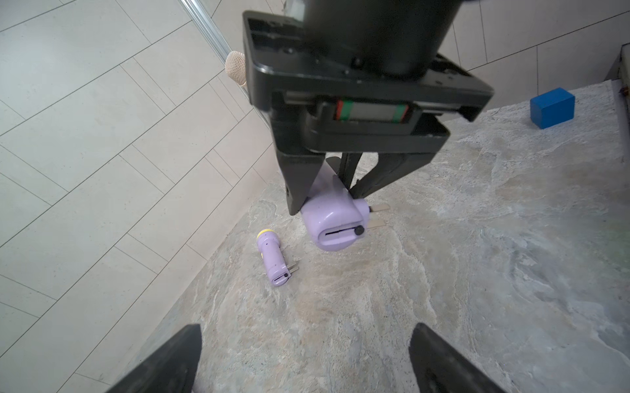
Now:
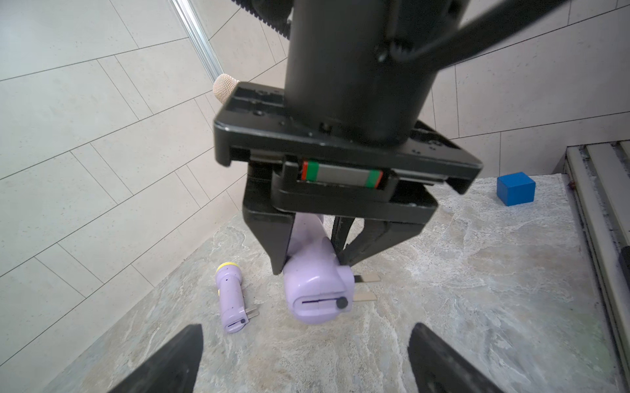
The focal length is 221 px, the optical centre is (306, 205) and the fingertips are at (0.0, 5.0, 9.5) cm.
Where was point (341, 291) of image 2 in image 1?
[358, 221]
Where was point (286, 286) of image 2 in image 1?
[309, 223]
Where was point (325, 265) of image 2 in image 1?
[343, 200]
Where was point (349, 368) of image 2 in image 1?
[382, 299]
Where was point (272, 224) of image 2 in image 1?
[306, 165]
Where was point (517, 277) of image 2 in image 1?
[548, 200]
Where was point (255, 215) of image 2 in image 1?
[291, 158]
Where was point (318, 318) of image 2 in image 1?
[339, 245]
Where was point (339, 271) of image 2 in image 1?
[355, 204]
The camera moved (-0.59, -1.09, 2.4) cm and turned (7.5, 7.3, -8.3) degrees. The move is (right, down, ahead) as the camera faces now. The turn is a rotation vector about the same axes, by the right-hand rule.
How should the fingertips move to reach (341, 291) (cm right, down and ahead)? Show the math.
Same point in image 1: (358, 221)
Lens distortion: small, but non-square pixels can throw off triangulation
Estimated depth ~ 12.4 cm
Right of the camera ~ 1.9 cm
Down from the camera ~ 4.5 cm
From the fingertips = (right, down, depth) - fingertips = (1.9, 4.5, 12.4) - (0.0, 5.0, 9.5) = (1.9, -0.5, 2.9) cm
Between the fingers? no
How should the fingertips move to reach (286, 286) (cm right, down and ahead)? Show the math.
Same point in image 1: (309, 223)
Lens distortion: small, but non-square pixels can throw off triangulation
Estimated depth ~ 13.0 cm
Right of the camera ~ -1.2 cm
Down from the camera ~ 4.5 cm
From the fingertips = (right, down, depth) - fingertips = (-1.2, 4.5, 13.0) - (0.0, 5.0, 9.5) = (-1.2, -0.5, 3.5) cm
Between the fingers? no
